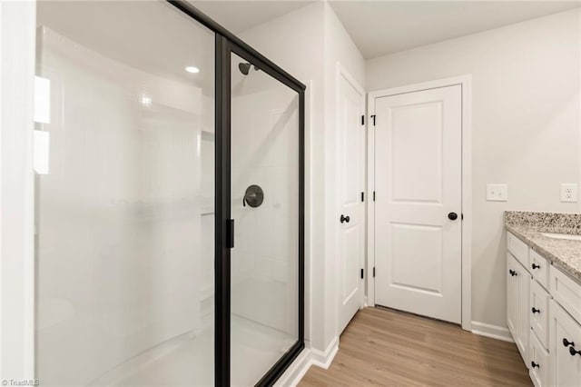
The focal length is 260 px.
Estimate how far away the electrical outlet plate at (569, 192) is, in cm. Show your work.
Endpoints: (569, 183), (569, 202)
Real size ≈ 13.4 cm
Apparent size = 202 - 183 = 19 px
Depth = focal length × real size / apparent size = 260 × 13.4 / 19 = 183.4 cm
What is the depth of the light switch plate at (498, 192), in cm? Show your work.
Endpoints: (486, 192), (507, 192)
Real size ≈ 16.6 cm
Apparent size = 507 - 486 = 21 px
Depth = focal length × real size / apparent size = 260 × 16.6 / 21 = 205.5 cm
